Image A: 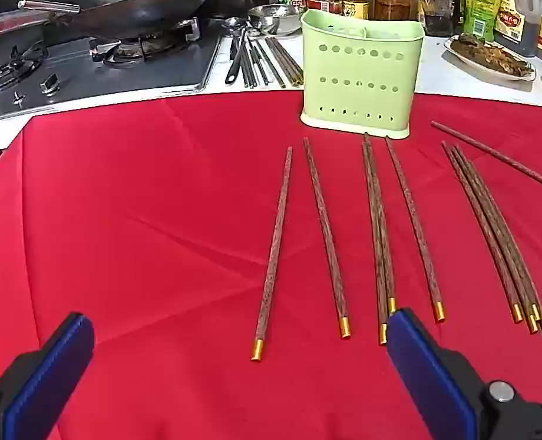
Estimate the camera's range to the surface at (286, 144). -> Approx. 16.8 inches
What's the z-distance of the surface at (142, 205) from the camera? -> Approx. 14.1 inches
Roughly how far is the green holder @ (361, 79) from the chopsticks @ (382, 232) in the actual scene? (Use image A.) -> Approx. 7.3 inches
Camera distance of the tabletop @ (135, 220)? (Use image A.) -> Approx. 13.5 inches
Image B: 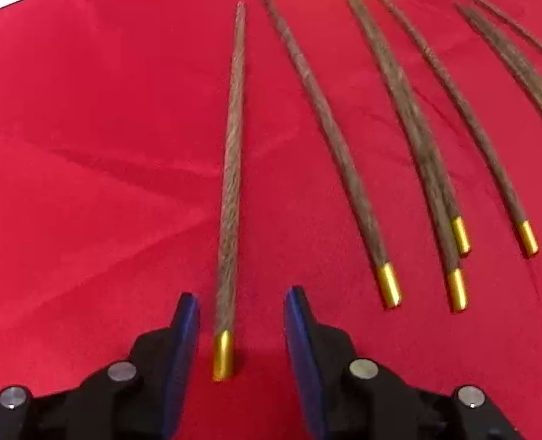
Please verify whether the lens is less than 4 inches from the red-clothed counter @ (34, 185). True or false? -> False
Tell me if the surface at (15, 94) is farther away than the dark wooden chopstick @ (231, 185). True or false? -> True
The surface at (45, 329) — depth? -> Approx. 4.8 inches
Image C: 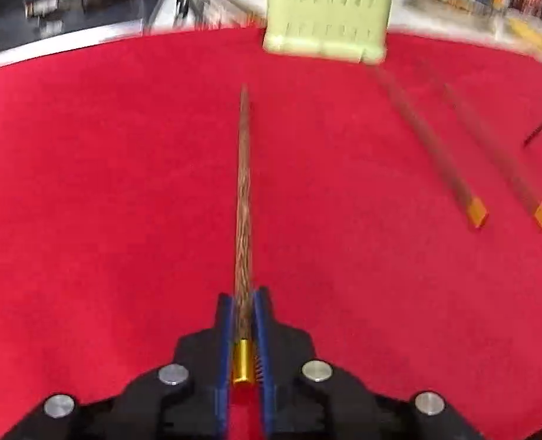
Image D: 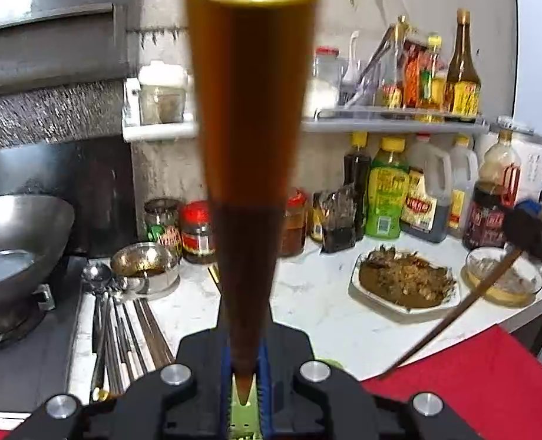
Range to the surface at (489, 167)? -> Approx. 29.2 inches
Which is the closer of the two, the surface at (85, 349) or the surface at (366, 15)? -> The surface at (85, 349)
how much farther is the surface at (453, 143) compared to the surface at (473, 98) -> Approx. 4.8 inches
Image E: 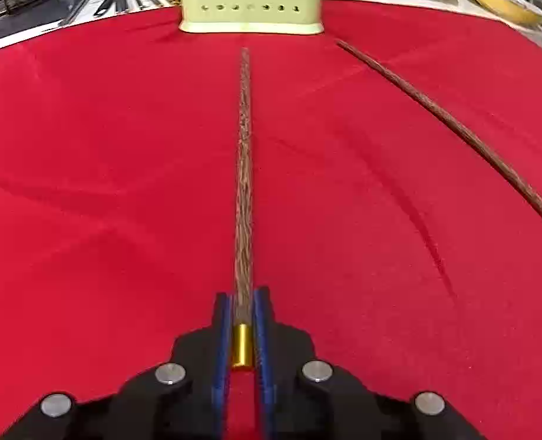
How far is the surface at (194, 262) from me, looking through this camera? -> Approx. 5.8 inches
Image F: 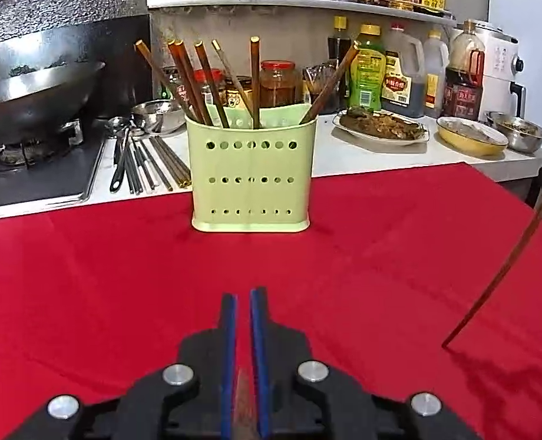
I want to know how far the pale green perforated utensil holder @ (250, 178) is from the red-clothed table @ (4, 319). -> Approx. 12.0 inches
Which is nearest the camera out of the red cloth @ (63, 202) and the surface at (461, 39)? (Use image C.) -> The red cloth @ (63, 202)
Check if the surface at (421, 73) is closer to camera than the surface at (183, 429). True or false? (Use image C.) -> False
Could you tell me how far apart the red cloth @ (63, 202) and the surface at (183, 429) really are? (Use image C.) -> Approx. 7.3 inches
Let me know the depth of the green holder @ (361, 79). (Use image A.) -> Approx. 15.3 inches
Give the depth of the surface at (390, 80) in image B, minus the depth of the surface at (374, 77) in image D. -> -18.3 inches
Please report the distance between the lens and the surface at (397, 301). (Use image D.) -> Approx. 22.9 inches
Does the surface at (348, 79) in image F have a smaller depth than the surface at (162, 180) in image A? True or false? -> False
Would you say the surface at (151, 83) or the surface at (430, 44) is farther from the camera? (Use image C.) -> The surface at (430, 44)
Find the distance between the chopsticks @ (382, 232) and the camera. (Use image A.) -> Approx. 12.6 inches
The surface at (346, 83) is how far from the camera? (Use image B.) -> Approx. 7.7 inches
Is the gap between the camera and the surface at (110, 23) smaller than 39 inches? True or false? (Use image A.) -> True
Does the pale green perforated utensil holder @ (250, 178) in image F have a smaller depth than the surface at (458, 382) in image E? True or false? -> False
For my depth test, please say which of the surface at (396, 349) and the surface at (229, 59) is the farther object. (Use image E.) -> The surface at (229, 59)
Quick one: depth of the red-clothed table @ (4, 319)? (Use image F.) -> Approx. 10.8 inches
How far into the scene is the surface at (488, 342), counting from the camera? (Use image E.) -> Approx. 5.0 inches
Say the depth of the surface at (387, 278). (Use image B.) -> Approx. 5.3 inches
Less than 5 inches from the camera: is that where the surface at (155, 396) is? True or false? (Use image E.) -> True
